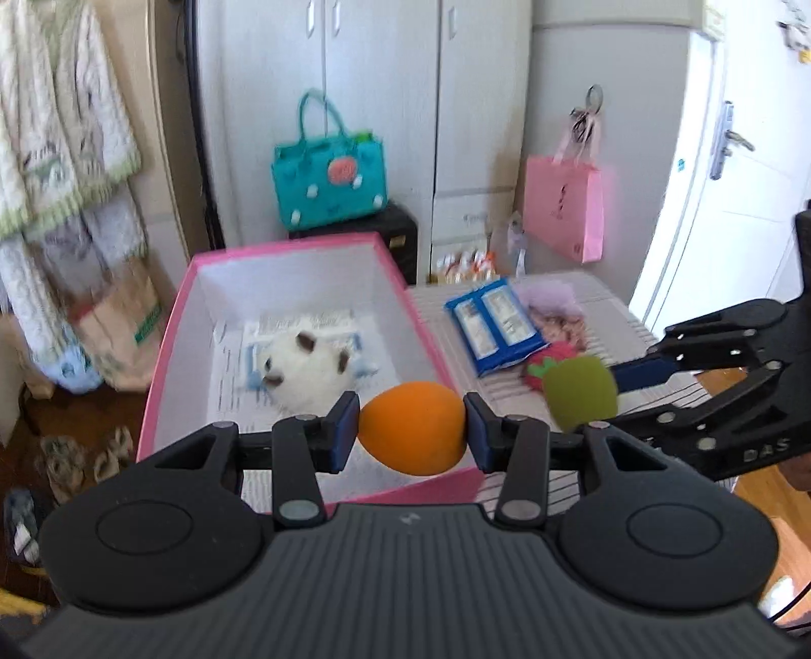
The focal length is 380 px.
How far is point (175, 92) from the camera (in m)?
0.918
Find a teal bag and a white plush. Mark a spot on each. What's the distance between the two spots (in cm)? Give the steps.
Teal bag: pixel (328, 179), depth: about 91.0 cm
White plush: pixel (308, 374), depth: about 29.4 cm
Gap in the image plane: about 40.8 cm
Depth gap = 91.0 - 29.4 = 61.6 cm
Straight-line distance = sqrt(gap in the image plane^2 + depth gap^2) = sqrt(40.8^2 + 61.6^2) = 73.9 cm
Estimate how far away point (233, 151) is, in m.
0.928
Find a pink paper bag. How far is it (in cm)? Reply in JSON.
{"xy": [561, 188], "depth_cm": 99.6}
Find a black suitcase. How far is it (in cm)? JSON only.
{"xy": [393, 223], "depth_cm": 102.7}
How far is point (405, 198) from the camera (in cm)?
122.1
